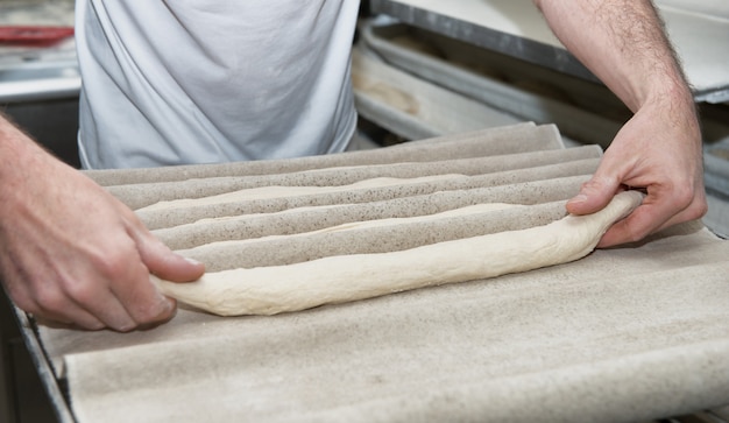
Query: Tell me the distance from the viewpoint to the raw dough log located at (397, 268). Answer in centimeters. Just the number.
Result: 108.7
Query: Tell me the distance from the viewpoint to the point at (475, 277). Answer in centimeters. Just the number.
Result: 112.6
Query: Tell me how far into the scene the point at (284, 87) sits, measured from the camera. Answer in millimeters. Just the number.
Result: 1472
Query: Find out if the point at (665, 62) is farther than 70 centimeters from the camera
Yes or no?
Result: yes
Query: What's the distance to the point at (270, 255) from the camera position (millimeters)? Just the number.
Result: 1104
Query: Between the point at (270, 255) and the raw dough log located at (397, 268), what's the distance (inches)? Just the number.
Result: 4.5
